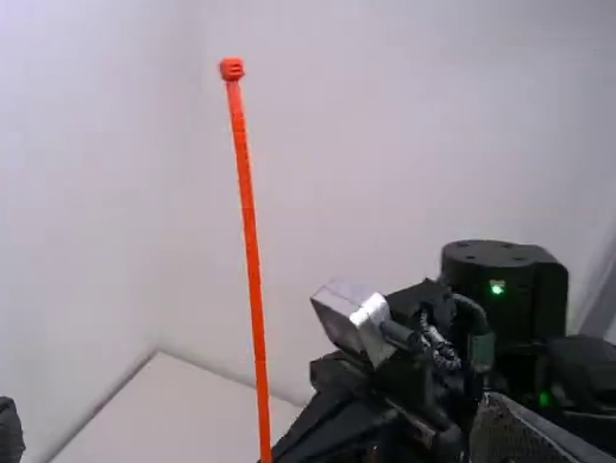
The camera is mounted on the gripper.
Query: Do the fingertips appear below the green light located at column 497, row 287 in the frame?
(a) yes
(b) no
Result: (a) yes
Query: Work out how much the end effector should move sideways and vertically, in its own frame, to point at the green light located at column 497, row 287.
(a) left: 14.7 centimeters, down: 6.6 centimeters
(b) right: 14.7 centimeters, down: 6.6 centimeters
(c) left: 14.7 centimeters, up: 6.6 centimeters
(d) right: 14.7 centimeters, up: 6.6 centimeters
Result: (b) right: 14.7 centimeters, down: 6.6 centimeters
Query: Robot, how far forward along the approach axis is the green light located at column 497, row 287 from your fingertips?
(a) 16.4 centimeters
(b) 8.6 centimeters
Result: (a) 16.4 centimeters
